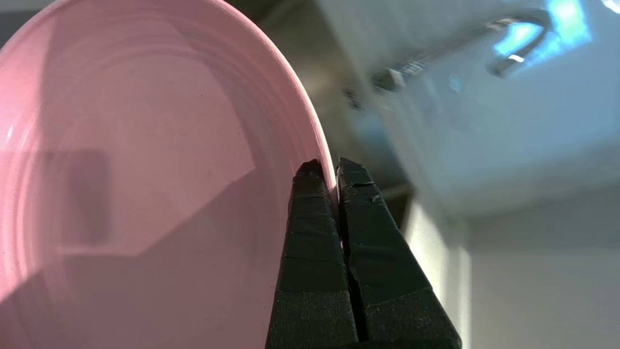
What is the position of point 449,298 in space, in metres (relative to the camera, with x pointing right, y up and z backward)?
(0.277, -0.246, -0.715)

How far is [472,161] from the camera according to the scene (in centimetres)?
88.3

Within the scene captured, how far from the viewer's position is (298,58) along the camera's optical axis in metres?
0.861

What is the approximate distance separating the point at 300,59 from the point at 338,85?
0.107 meters

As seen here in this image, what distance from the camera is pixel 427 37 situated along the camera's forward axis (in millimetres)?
767

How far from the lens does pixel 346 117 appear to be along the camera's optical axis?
91.1cm

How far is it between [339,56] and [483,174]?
0.450m

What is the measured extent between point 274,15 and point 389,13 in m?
0.256

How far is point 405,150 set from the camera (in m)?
0.927

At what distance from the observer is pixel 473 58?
75.6cm

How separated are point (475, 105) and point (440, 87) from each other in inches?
3.41

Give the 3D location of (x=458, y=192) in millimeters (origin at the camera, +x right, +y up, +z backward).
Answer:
(381, -45, -937)

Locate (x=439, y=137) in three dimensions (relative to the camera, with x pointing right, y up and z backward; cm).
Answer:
(30.8, 8.8, -87.5)

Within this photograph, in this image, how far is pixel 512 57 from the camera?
2.406ft

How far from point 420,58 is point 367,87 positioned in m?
0.133

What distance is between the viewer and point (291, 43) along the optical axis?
2.796 ft

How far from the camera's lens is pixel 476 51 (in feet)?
2.454

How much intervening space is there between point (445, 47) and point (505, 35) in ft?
0.359
